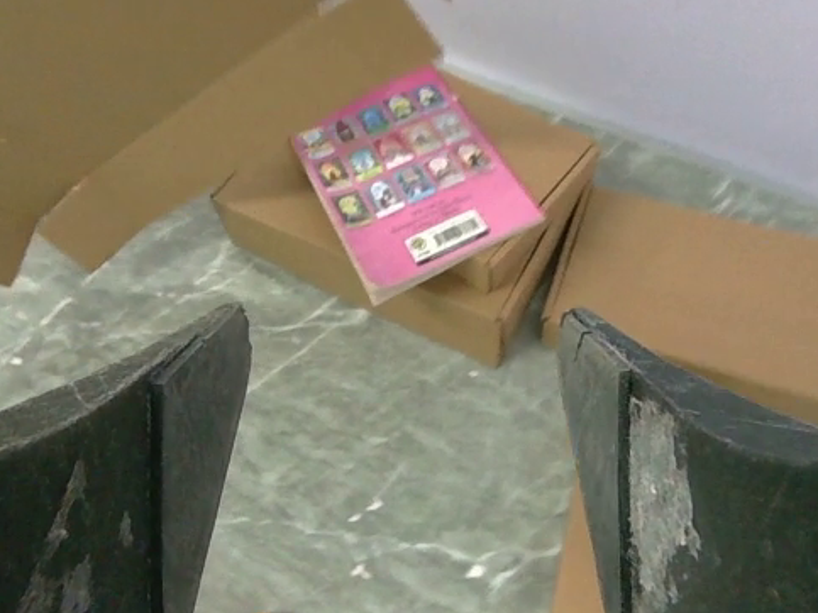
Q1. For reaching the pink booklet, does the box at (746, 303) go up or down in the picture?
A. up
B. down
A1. A

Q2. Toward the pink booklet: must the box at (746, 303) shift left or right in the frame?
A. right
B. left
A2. B

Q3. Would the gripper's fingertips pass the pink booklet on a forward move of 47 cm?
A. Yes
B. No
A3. A

